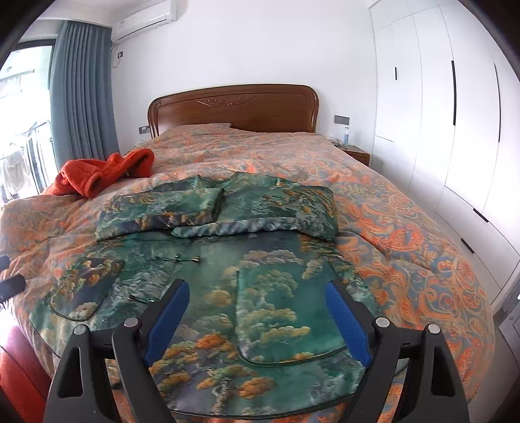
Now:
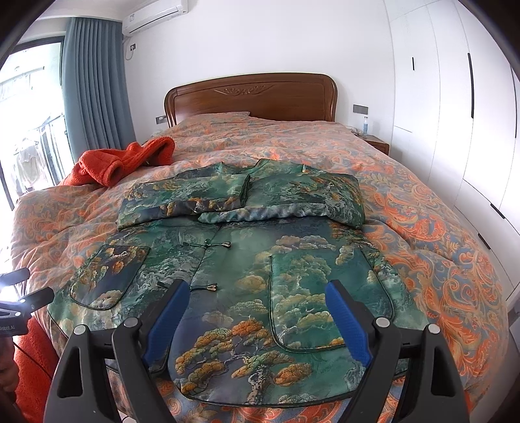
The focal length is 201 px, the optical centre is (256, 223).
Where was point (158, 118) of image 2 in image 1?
[141, 128]
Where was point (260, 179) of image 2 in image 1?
[234, 192]
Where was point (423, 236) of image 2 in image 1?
[399, 246]
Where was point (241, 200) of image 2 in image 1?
[213, 214]
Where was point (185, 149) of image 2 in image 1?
[165, 161]
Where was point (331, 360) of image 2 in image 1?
[295, 374]
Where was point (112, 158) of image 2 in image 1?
[93, 169]
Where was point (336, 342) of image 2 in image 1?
[300, 357]
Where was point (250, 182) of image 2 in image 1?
[223, 196]
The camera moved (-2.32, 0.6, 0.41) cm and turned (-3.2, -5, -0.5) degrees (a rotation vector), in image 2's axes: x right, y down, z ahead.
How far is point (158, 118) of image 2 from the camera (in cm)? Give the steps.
In image 1: (141, 128)
Lens distortion: too large to triangulate
Estimated depth ≈ 210.9 cm
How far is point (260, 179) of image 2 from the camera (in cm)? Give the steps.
In image 1: (234, 192)
Lens distortion: small
With the camera's turn undone = (234, 192) rotated by (3.2, 5, 0.5) degrees = (252, 180)
Shift in x = 252 - 260 = -8 px, too small to triangulate
Estimated depth ≈ 49.7 cm
